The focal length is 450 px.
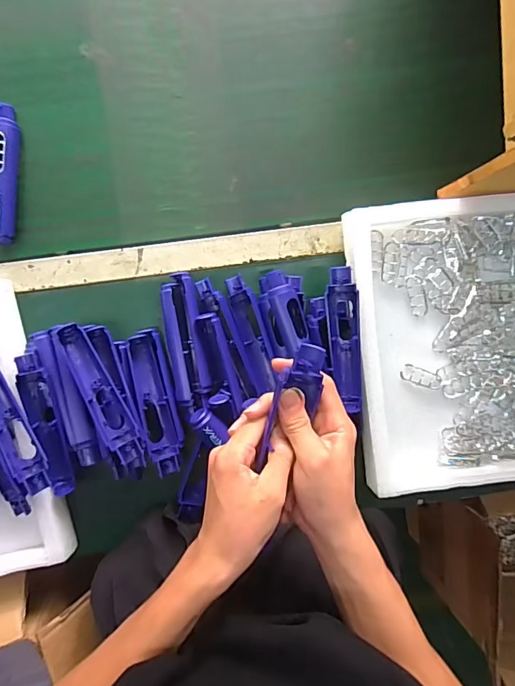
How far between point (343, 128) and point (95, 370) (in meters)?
0.449

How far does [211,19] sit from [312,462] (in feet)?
1.828

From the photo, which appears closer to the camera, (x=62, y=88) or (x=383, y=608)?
(x=383, y=608)

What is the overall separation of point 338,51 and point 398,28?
86 mm

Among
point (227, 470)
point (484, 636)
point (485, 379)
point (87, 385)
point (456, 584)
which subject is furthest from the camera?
point (456, 584)

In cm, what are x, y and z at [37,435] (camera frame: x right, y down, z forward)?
(-26.9, 11.2, 53.7)

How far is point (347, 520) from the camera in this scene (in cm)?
35.5

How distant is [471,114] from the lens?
577 mm

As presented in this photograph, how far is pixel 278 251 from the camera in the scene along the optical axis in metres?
0.587

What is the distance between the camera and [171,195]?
0.585 meters

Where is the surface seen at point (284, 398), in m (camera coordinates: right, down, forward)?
(0.021, 0.043, 0.363)

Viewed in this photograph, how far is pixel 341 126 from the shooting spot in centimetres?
58.9

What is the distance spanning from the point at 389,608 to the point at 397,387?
0.919 feet

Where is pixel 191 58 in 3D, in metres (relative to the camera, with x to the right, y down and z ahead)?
(-0.085, -0.367, 0.555)

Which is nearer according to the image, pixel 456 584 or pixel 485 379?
pixel 485 379

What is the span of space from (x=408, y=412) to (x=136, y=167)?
0.475 metres

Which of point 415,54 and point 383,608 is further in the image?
point 415,54

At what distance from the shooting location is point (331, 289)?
54.9cm

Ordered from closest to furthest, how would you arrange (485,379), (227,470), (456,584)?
(227,470) → (485,379) → (456,584)

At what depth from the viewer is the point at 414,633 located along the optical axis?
355mm

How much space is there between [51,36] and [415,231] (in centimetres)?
52.8

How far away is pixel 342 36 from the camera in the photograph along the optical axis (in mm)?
581

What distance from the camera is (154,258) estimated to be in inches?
22.57
